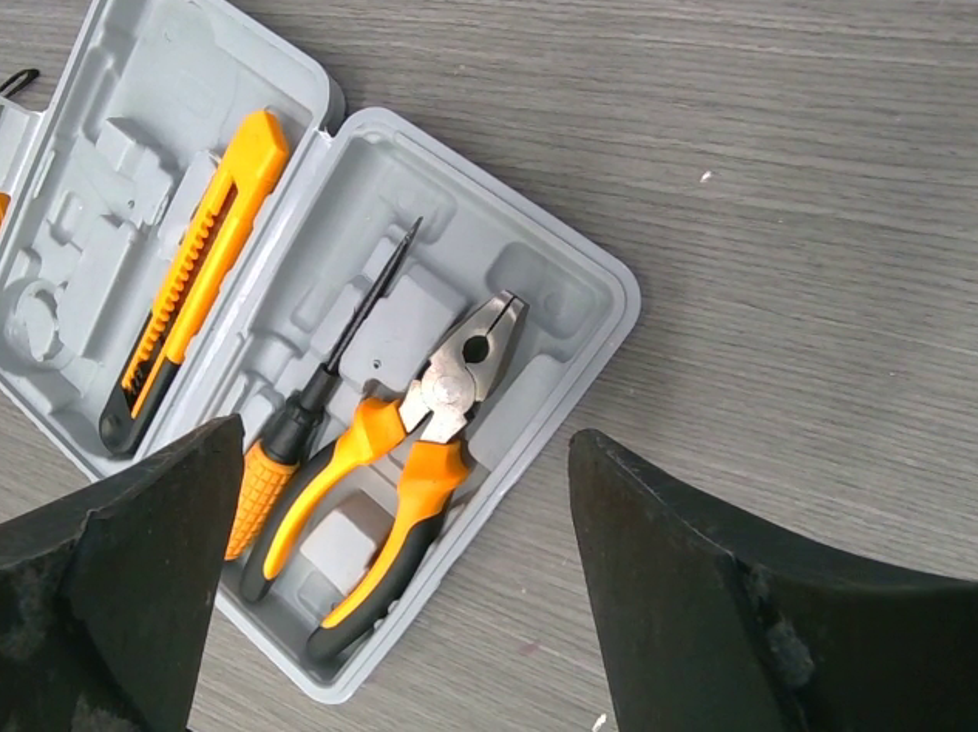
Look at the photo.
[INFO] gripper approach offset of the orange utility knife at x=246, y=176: 12.7 centimetres
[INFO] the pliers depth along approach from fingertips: 5.8 centimetres
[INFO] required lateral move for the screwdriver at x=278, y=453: Left
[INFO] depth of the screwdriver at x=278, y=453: 25.5 centimetres
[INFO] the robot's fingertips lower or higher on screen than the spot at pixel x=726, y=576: Higher
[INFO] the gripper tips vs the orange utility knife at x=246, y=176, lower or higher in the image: Lower
